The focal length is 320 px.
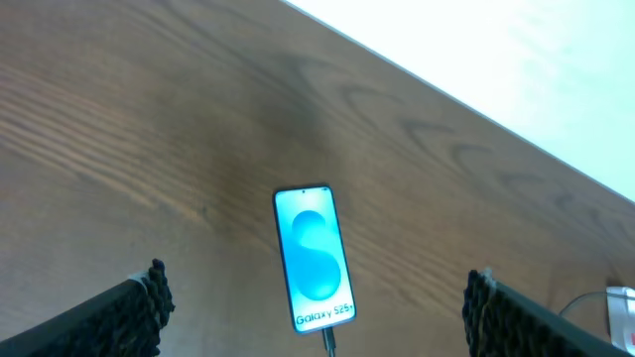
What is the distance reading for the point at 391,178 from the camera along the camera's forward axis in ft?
1.479

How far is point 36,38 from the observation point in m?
0.336

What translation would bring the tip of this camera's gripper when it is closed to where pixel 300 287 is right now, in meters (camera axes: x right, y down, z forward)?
(-0.021, 0.085, 0.256)

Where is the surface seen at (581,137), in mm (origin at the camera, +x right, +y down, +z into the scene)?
(454, -72, 553)

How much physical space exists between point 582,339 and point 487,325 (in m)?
0.029

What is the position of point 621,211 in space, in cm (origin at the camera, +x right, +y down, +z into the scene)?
(60.4, 6.6, 63.9)

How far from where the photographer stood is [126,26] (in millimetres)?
376

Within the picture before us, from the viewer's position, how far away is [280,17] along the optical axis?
46.5 cm

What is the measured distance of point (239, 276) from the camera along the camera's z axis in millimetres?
340

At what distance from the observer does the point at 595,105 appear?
1.605 ft

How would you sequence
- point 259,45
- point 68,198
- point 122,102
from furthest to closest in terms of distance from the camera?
1. point 259,45
2. point 122,102
3. point 68,198

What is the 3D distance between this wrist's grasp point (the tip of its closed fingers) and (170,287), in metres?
0.272

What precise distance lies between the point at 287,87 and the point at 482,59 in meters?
0.293

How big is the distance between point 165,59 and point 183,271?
0.808ft

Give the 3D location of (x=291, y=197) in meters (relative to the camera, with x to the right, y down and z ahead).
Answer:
(-0.034, 0.022, 0.379)

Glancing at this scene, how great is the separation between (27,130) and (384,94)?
432mm

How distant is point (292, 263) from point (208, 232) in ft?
0.314

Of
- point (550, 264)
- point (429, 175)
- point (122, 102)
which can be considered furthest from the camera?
point (550, 264)

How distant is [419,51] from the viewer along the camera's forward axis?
49.2 cm

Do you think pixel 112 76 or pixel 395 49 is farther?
pixel 395 49

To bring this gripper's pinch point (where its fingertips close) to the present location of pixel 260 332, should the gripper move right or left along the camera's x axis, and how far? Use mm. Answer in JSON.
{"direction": "left", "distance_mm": 61}

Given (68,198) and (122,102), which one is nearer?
(68,198)

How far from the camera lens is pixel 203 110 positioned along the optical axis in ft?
1.246

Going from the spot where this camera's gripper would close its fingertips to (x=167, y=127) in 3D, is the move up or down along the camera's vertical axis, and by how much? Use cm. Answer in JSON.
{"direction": "up", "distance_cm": 9.1}

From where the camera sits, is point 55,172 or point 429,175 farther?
point 429,175

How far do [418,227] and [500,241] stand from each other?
15.4cm

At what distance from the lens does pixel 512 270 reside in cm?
48.4
